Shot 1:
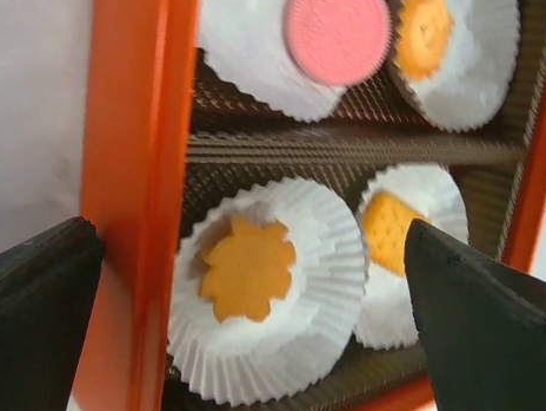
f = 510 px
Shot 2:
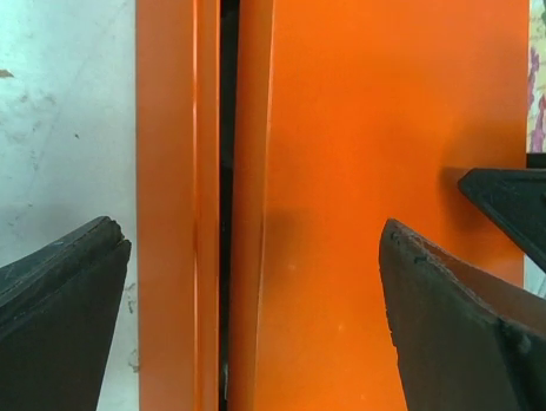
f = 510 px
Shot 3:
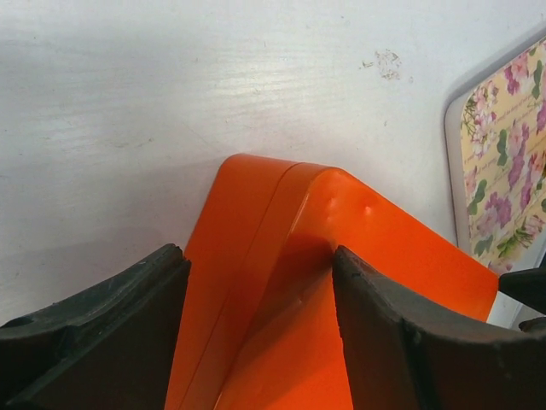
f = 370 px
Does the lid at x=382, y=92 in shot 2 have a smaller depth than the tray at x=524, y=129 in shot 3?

Yes

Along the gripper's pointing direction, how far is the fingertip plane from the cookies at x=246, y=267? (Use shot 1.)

0.5 cm

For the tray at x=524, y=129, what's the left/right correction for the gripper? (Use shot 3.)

26.2 cm right

